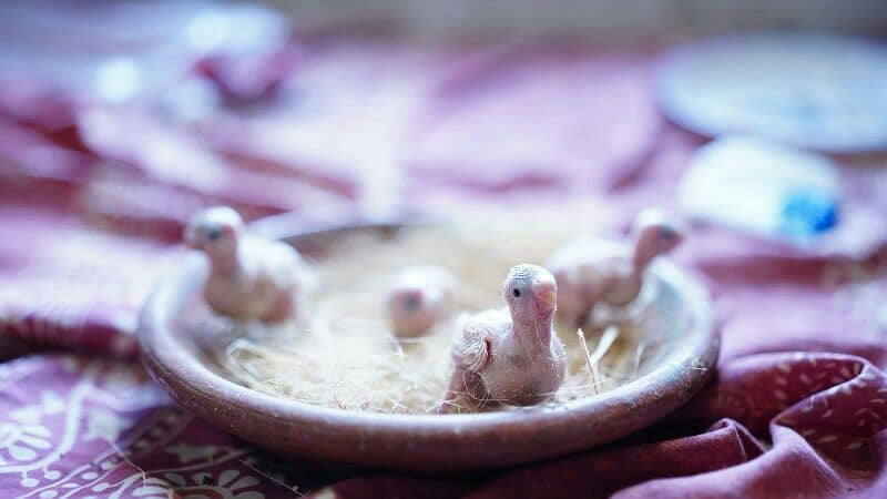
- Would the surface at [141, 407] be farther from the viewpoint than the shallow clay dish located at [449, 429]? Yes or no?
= Yes
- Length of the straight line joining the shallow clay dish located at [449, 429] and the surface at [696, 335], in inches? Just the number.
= 5.0
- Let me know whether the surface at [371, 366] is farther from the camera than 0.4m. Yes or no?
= Yes
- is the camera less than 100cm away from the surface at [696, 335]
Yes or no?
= Yes
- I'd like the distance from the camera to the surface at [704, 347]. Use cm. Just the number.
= 56.0
